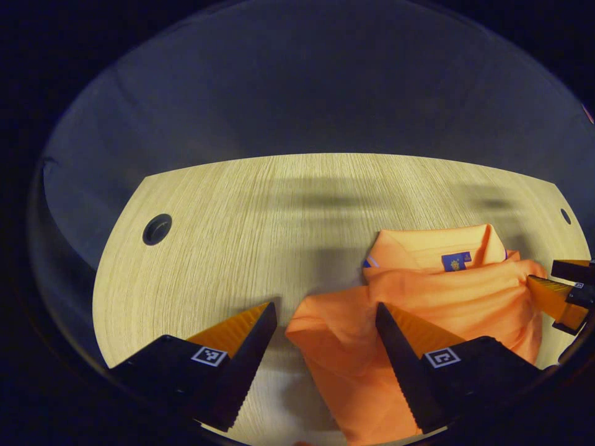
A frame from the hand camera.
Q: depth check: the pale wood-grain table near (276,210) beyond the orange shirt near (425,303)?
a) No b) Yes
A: b)
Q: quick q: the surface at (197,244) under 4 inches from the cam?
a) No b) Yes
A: a)
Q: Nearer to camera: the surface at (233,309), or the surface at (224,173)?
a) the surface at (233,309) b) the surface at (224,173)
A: a)
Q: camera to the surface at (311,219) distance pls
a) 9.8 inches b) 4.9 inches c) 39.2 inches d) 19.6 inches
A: a)
